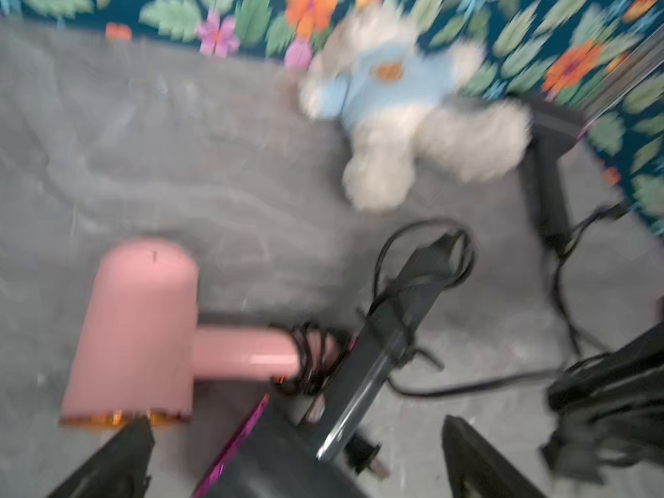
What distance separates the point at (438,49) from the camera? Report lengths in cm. roughly 54.4 centimeters
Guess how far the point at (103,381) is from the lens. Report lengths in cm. roughly 17.2 centimeters
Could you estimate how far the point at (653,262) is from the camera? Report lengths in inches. roughly 22.2 inches
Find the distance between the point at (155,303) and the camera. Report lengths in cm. roughly 21.0 centimeters
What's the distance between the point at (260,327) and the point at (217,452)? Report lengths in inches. roughly 3.8 inches
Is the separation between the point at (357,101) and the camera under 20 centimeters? no
